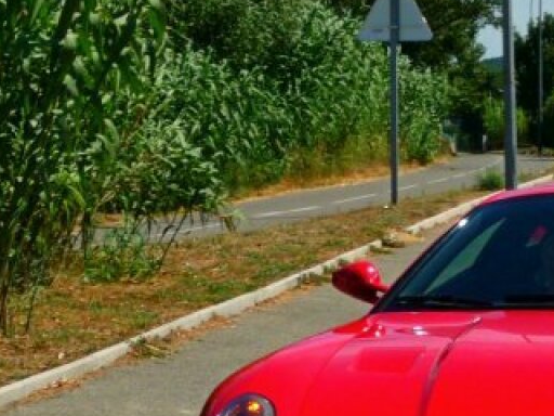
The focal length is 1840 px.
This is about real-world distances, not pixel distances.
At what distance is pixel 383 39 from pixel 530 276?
1656cm

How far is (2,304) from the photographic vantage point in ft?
37.0

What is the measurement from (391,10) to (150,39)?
11.1m

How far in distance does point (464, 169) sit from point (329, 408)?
42025 millimetres

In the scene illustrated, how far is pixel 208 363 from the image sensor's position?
1104 centimetres

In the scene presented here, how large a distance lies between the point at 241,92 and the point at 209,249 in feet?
54.1

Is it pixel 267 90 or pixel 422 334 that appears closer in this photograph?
pixel 422 334

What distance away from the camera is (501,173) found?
34.1 m

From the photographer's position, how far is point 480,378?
5.21m

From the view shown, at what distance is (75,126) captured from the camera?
10931mm

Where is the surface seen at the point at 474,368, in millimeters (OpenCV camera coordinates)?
(569, 463, 5287)

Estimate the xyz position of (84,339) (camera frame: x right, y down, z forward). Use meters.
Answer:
(-1.19, 0.82, 11.50)

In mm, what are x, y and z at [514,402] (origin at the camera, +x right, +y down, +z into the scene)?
(655, 535, 5049)

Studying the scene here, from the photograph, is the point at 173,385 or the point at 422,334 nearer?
the point at 422,334

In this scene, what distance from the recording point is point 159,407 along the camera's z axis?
9.48 meters

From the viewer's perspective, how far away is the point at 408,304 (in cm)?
627

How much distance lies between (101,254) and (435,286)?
8583 millimetres

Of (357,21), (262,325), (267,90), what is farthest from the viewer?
(357,21)

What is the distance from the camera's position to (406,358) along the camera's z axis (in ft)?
18.0

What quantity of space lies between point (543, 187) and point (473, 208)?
0.27m

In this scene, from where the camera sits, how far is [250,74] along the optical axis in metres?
36.0

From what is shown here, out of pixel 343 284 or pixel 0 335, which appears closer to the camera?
pixel 343 284

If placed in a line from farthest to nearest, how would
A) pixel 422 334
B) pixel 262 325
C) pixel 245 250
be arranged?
pixel 245 250 → pixel 262 325 → pixel 422 334
